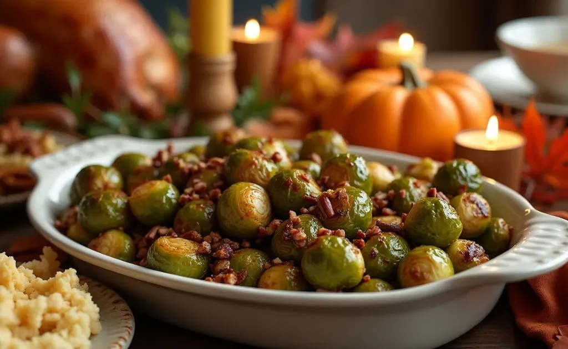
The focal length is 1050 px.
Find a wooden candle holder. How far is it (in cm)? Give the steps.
Position in the image: (212, 91)
Endpoints: (211, 131), (212, 56)
Apparent span = √((212 − 211)² + (131 − 56)²) = 75 px
Actual span ≈ 6.2 cm
Depth = focal length × actual span ÷ apparent span = 1050 × 6.2 ÷ 75 = 86.8 cm
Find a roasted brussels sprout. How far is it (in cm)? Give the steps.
Position in the image: (178, 257)
Endpoints: (147, 250), (208, 265)
Apparent span = √((208 − 147)² + (265 − 250)²) = 63 px
Actual span ≈ 3.7 cm
Depth = focal length × actual span ÷ apparent span = 1050 × 3.7 ÷ 63 = 61.7 cm
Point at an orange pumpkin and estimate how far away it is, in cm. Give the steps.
Position in the image: (408, 111)
Endpoints: (325, 114), (492, 107)
Apparent span = √((492 − 325)² + (114 − 107)²) = 167 px
Actual span ≈ 13.5 cm
Depth = focal length × actual span ÷ apparent span = 1050 × 13.5 ÷ 167 = 84.9 cm
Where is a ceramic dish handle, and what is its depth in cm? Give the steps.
Position in the image: (78, 154)
Endpoints: (30, 170), (134, 138)
Apparent span = √((134 − 30)² + (170 − 138)²) = 109 px
Actual span ≈ 8.0 cm
Depth = focal length × actual span ÷ apparent span = 1050 × 8.0 ÷ 109 = 77.1 cm
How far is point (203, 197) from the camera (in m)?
0.67
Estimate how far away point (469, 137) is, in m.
0.80
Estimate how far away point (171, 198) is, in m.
0.67
